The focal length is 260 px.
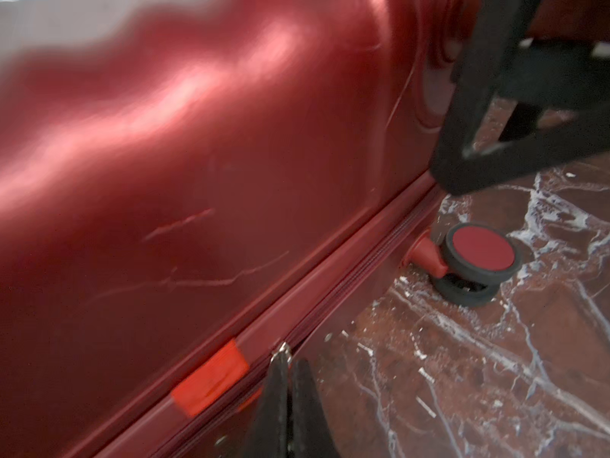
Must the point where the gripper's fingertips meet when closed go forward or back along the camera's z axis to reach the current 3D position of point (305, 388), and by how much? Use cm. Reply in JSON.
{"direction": "back", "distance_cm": 1.8}

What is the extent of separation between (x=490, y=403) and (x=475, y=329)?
5.2 centimetres

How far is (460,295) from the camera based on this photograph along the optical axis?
23.5 centimetres

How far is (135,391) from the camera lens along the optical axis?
78mm

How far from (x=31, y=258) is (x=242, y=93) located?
0.058 metres

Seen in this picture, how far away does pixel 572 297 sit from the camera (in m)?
0.235

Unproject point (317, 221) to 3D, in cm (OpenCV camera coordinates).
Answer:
(0.4, -0.3, 9.9)

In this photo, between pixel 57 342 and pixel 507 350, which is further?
pixel 507 350

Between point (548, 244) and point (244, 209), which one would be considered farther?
point (548, 244)

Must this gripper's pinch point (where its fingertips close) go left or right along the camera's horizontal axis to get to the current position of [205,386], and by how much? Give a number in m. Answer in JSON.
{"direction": "left", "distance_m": 0.032}

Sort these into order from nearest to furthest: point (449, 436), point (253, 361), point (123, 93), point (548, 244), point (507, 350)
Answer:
point (123, 93)
point (253, 361)
point (449, 436)
point (507, 350)
point (548, 244)

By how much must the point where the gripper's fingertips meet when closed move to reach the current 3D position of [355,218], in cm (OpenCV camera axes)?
(2.8, -5.5, 2.4)

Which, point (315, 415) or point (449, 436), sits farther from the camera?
point (449, 436)

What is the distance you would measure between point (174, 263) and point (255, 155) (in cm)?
3.6

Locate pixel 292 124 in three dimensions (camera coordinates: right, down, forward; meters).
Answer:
(-0.004, -0.029, 0.075)

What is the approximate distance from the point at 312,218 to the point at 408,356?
18.6cm

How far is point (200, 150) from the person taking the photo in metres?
0.064

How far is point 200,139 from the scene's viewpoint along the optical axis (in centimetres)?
6.3

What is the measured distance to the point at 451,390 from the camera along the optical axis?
0.206m

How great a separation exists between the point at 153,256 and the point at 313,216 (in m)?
0.054

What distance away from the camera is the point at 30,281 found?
0.170ft

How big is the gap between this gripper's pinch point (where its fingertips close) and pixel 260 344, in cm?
1.7

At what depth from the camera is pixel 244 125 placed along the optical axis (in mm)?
68

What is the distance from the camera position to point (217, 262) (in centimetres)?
7.8

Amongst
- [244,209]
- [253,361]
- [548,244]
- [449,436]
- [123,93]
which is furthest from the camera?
[548,244]

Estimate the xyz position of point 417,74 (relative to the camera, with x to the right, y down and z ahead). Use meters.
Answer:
(0.043, -0.055, 0.101)
